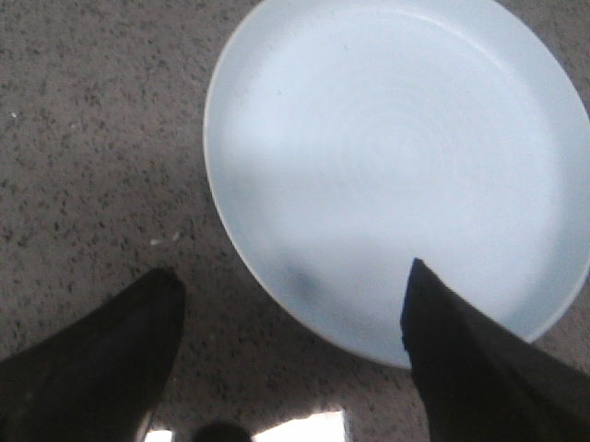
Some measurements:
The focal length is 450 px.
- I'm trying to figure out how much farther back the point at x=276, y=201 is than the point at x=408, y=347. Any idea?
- About 9.3 cm.
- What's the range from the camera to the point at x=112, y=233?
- About 19.2 cm.
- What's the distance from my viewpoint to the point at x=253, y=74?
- About 21.2 cm.
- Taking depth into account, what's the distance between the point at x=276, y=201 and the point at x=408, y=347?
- About 10.6 cm.
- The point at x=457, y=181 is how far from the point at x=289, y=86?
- About 9.5 cm.
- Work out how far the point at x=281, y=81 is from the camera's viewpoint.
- About 22.1 cm.
